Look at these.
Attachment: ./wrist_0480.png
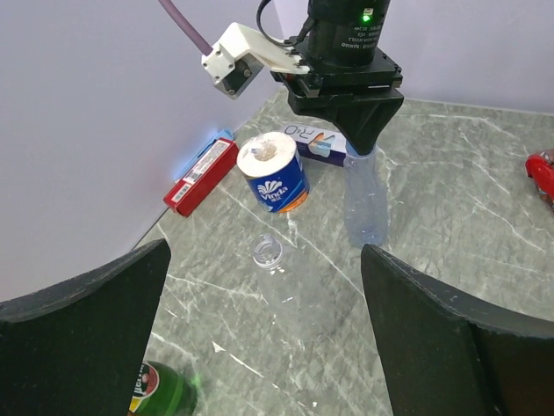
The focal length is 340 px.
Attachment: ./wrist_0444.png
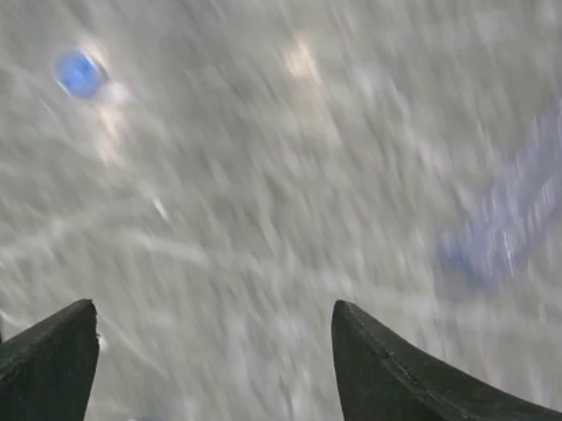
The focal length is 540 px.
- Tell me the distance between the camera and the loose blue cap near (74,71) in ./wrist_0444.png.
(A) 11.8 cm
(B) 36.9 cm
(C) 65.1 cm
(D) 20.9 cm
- (B) 36.9 cm
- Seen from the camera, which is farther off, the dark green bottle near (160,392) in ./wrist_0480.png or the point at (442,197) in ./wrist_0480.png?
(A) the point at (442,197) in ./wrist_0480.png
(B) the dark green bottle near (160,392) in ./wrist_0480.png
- (A) the point at (442,197) in ./wrist_0480.png
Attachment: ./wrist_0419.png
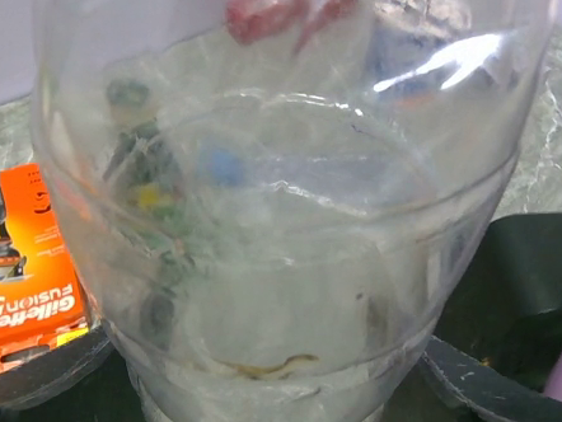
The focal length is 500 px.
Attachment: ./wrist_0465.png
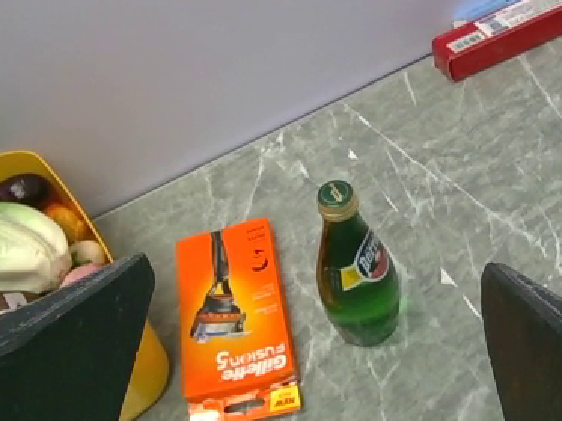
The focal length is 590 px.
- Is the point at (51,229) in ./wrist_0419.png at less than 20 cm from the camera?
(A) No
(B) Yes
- (A) No
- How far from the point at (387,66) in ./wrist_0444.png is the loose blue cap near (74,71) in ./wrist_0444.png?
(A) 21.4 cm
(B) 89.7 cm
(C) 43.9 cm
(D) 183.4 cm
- (A) 21.4 cm
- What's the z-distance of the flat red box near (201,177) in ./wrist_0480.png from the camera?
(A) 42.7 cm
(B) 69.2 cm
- (B) 69.2 cm
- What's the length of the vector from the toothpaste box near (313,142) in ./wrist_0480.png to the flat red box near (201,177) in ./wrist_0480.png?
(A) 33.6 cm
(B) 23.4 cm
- (B) 23.4 cm
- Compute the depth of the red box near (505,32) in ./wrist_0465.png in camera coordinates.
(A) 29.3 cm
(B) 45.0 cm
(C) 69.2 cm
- (C) 69.2 cm
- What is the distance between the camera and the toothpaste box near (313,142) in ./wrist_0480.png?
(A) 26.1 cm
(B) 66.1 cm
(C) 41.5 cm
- (B) 66.1 cm
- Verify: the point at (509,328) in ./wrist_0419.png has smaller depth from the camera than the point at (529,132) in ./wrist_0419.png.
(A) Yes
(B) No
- (A) Yes
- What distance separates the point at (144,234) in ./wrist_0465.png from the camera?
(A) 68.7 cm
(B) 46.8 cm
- (A) 68.7 cm
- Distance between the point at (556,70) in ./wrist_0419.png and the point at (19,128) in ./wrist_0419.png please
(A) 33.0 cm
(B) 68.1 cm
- (B) 68.1 cm
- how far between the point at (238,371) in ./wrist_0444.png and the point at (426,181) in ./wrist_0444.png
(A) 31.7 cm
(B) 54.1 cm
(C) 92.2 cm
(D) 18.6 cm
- (D) 18.6 cm
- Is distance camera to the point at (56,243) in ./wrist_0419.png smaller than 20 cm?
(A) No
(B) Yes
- (A) No
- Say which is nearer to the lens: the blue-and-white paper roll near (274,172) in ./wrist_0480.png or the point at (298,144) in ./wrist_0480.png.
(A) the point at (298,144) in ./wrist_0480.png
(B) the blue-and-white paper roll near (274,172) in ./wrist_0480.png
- (B) the blue-and-white paper roll near (274,172) in ./wrist_0480.png
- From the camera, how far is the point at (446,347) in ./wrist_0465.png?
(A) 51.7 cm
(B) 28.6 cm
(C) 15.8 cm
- (A) 51.7 cm
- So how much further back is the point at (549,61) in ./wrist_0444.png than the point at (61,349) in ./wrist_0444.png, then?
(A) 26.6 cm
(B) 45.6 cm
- (A) 26.6 cm
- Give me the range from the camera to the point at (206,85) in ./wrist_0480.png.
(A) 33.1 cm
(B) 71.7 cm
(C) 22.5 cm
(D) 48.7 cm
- (B) 71.7 cm
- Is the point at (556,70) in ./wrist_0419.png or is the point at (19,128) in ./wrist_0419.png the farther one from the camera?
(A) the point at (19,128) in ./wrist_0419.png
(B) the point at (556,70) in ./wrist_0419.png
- (B) the point at (556,70) in ./wrist_0419.png
